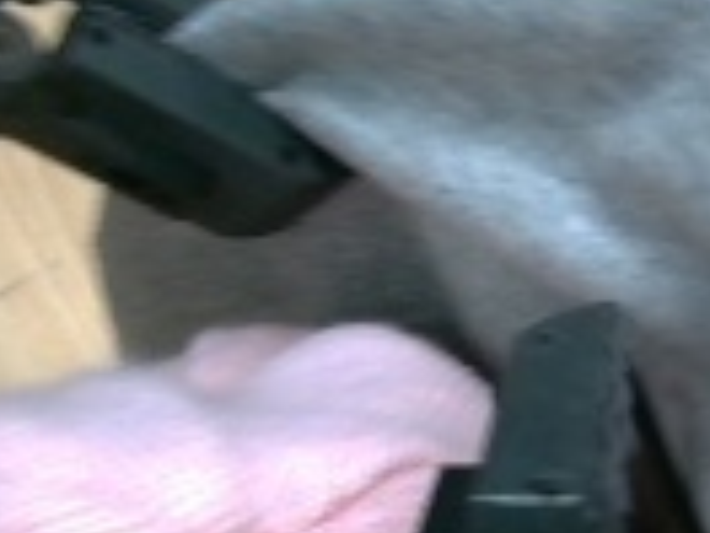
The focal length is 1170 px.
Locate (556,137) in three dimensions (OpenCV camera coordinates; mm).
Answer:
(23, -15, 135)

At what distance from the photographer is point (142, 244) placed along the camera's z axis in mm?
192

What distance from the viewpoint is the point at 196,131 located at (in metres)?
0.161

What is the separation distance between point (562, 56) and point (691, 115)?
0.75 inches

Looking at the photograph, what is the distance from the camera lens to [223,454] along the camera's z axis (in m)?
0.110

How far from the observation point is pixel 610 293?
0.123 metres

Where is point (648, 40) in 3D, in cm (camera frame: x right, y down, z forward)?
(2.9, -2.3, 11.6)

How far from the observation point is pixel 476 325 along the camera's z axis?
154 millimetres

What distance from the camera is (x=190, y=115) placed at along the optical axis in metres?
0.160

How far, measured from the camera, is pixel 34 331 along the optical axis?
0.401m

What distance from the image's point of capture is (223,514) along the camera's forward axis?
10.4 centimetres

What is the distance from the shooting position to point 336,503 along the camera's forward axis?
96 millimetres

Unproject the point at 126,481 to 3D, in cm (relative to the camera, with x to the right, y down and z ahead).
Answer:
(-1.8, 1.8, 10.5)

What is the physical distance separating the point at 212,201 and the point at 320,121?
0.021m
